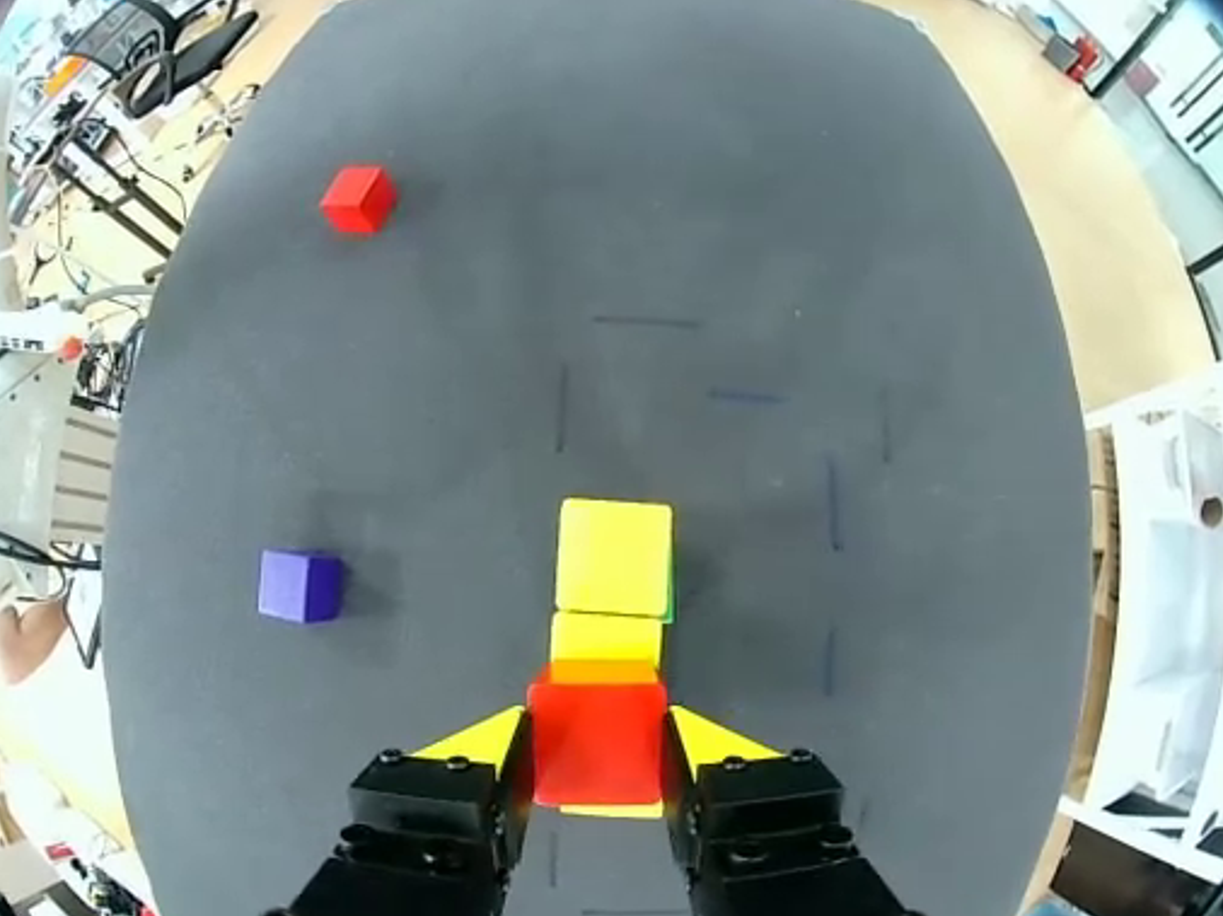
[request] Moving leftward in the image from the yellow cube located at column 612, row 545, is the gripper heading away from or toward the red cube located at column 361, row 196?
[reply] toward
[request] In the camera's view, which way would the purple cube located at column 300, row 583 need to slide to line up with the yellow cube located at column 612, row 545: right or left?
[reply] right
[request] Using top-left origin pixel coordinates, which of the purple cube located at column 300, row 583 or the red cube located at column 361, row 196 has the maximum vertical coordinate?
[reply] the purple cube
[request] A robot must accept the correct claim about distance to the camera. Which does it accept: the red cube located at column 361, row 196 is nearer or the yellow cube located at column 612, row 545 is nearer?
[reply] the yellow cube is nearer
